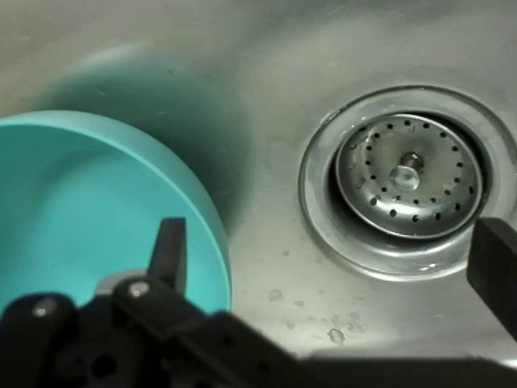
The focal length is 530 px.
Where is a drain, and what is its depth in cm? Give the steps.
Location: (406, 162)
Opposite edges: (336, 176), (481, 176)
Apparent size = 481 − 336 = 145 px
Real size ≈ 7.7 cm
Distance = focal length × real size / apparent size = 530 × 7.7 / 145 = 28.1 cm
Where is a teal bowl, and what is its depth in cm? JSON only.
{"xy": [40, 196], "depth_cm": 31.3}
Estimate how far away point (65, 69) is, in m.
0.285
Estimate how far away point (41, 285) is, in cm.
33.0
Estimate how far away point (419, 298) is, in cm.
31.8
